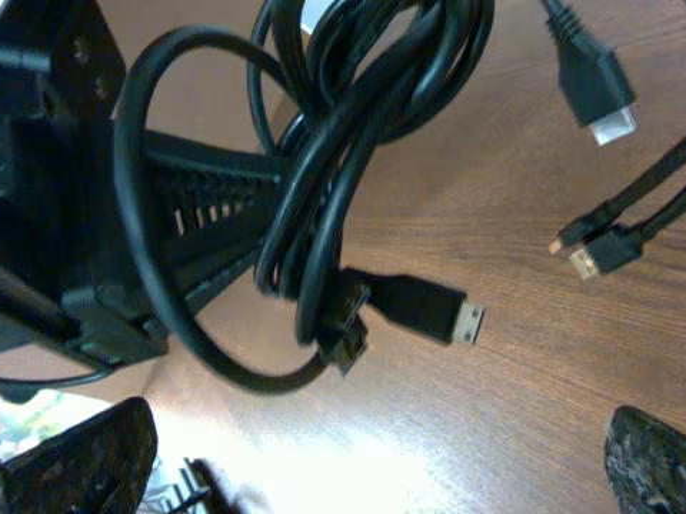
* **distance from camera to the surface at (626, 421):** 8 cm
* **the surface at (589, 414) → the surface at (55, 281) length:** 26 cm
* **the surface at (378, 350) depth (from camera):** 41 cm
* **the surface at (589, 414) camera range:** 25 cm
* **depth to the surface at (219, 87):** 91 cm
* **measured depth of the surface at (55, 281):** 14 cm
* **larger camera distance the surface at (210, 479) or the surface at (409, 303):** The surface at (210, 479)
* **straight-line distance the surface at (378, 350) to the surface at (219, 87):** 69 cm
